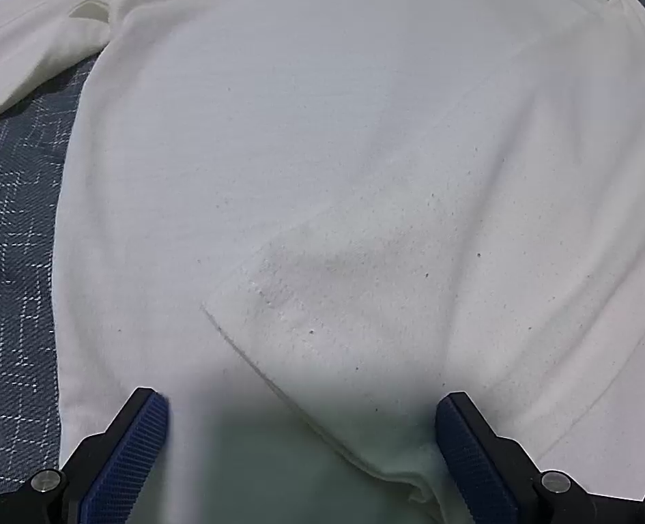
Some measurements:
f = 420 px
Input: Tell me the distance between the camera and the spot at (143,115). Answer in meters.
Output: roughly 0.142 m
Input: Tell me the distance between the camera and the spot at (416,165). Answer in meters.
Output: roughly 0.141 m
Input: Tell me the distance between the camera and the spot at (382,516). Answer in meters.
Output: roughly 0.097 m
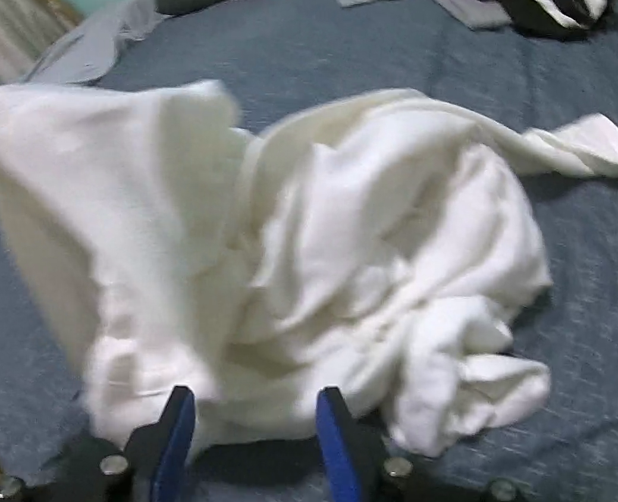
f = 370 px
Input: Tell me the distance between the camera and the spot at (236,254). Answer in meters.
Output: roughly 0.170 m
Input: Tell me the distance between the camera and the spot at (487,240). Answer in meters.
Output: roughly 0.171 m
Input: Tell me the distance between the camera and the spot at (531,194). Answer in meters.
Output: roughly 0.246 m
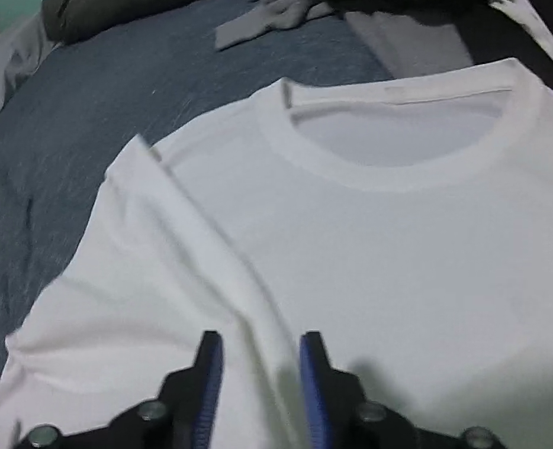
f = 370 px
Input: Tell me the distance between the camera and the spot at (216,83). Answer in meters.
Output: roughly 0.354 m
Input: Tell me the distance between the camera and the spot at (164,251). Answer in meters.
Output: roughly 0.222 m
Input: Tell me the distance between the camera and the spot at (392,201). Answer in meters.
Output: roughly 0.196 m
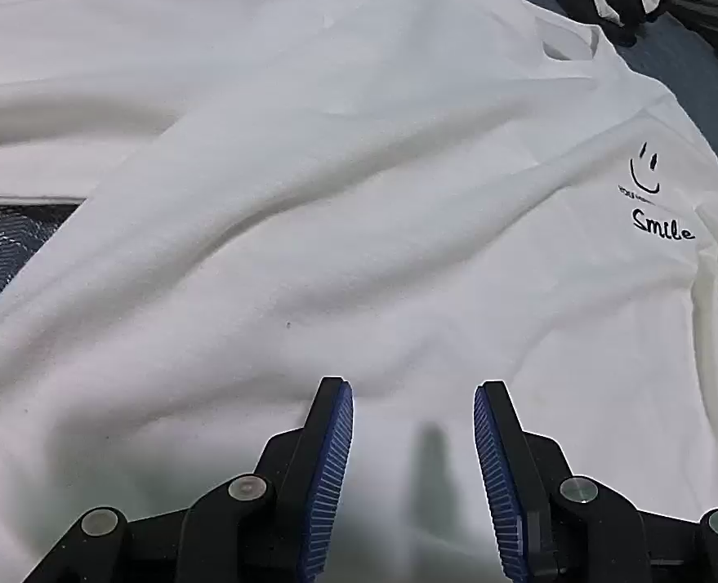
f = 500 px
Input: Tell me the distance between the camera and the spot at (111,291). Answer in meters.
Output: roughly 0.119 m
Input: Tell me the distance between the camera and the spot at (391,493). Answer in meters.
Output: roughly 0.136 m
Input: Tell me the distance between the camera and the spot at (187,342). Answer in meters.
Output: roughly 0.125 m
